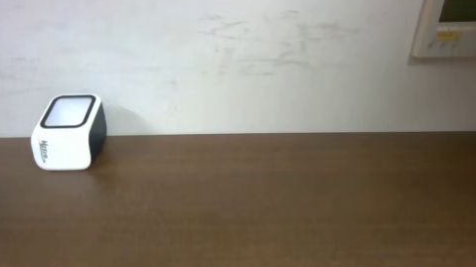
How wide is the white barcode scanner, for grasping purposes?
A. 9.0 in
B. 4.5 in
B
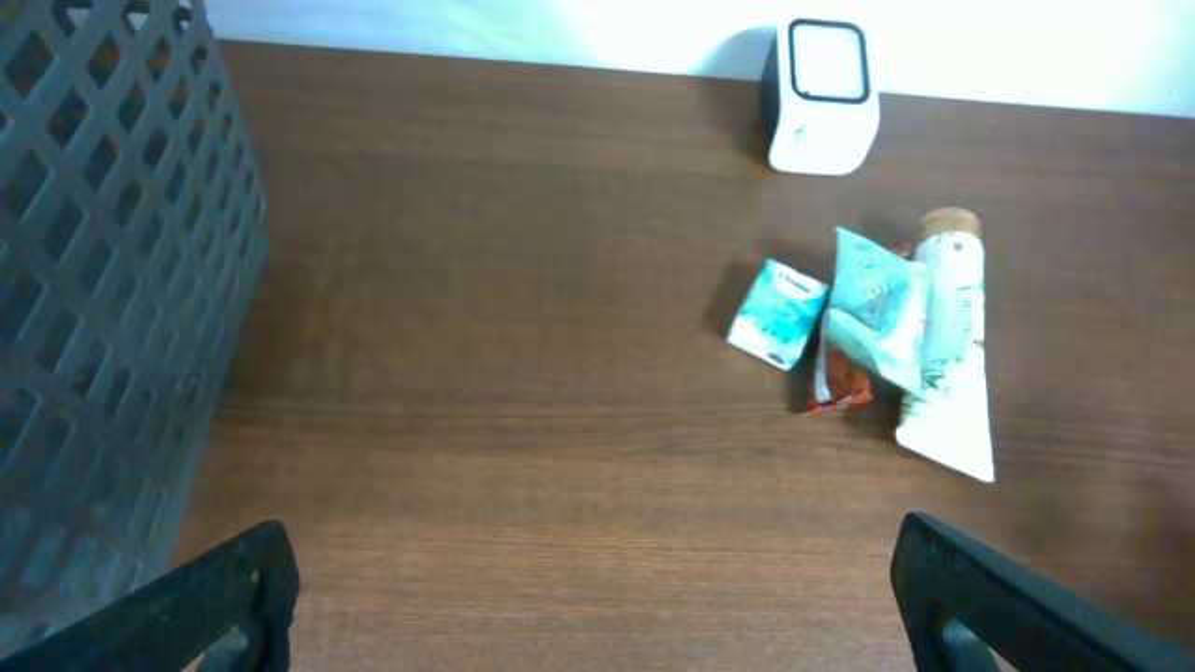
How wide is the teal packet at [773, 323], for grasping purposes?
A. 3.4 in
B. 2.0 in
B
